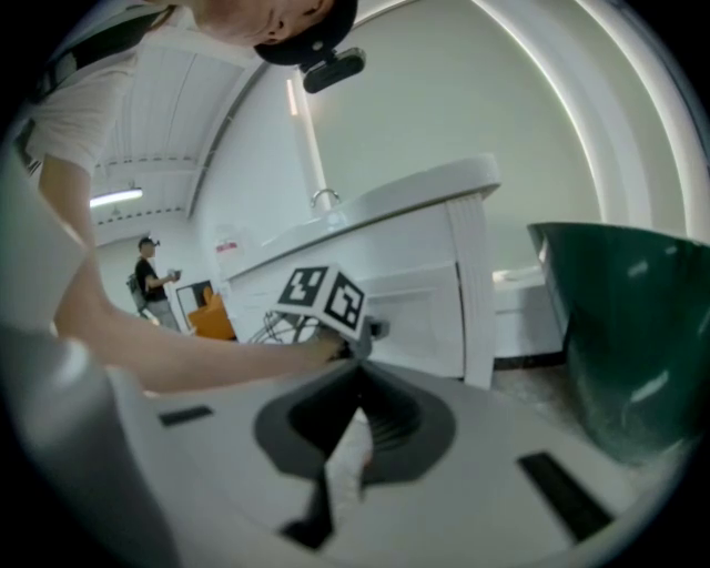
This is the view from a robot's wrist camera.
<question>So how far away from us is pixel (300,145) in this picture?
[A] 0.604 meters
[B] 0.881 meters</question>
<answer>B</answer>
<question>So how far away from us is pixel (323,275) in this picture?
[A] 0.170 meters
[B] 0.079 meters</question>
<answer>A</answer>
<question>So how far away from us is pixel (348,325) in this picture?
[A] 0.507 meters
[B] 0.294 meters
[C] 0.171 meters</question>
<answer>C</answer>
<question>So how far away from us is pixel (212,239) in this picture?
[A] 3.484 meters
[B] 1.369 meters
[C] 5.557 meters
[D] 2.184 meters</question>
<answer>D</answer>
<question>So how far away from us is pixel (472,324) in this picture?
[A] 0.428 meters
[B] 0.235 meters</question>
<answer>B</answer>
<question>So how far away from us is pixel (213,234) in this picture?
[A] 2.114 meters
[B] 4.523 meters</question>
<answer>A</answer>
